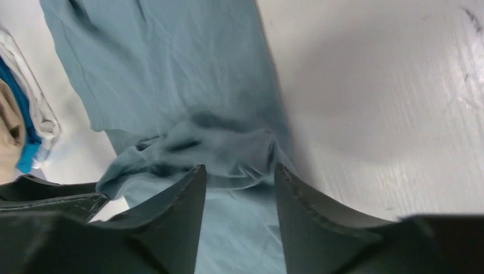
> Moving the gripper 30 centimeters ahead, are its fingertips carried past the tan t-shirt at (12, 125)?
yes
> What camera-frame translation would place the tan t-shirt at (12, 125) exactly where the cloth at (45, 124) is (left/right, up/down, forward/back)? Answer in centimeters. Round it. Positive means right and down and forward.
[2, 0, 4]
